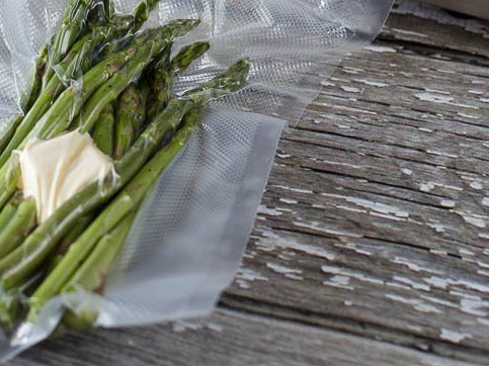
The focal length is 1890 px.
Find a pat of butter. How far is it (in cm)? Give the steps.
Position in the image: (61, 169)
Edges: (22, 187), (100, 151)
Apparent size = √((100 - 22)² + (187 - 151)²) = 86 px
Real size ≈ 3.5 cm
Distance = focal length × real size / apparent size = 1890 × 3.5 / 86 = 76.9 cm
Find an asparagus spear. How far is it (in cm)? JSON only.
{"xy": [2, 141], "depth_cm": 80.9}
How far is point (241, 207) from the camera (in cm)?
79.6
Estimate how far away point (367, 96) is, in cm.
90.5
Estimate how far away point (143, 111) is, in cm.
82.1
